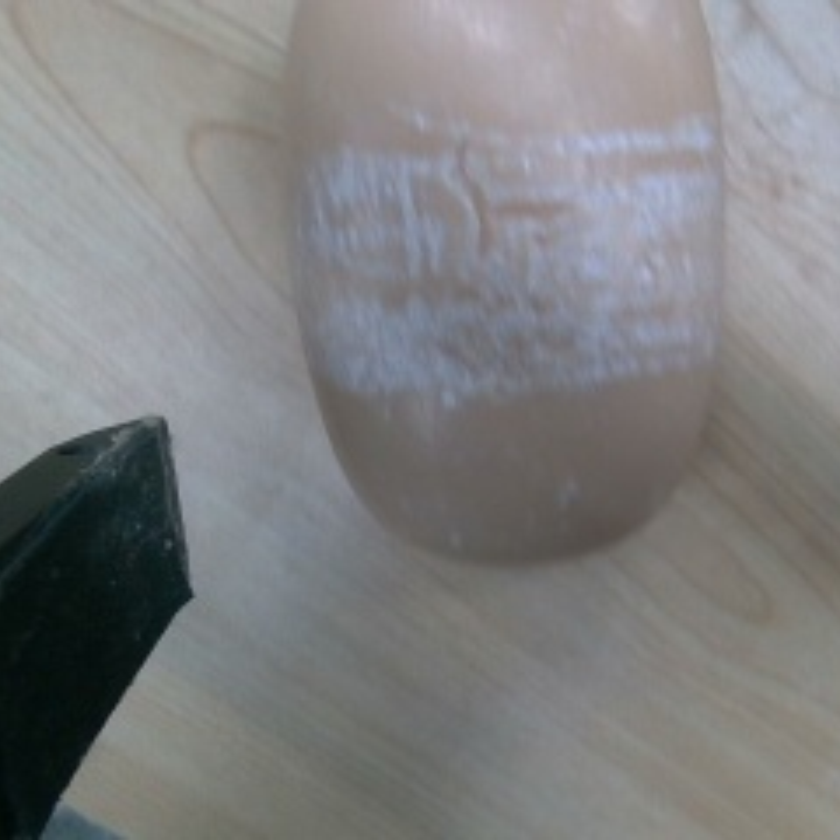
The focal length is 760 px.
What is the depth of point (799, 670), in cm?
14.2
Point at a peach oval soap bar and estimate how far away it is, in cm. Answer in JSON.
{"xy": [512, 264], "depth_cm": 9.1}
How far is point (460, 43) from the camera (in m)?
0.08
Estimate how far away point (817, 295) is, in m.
0.12
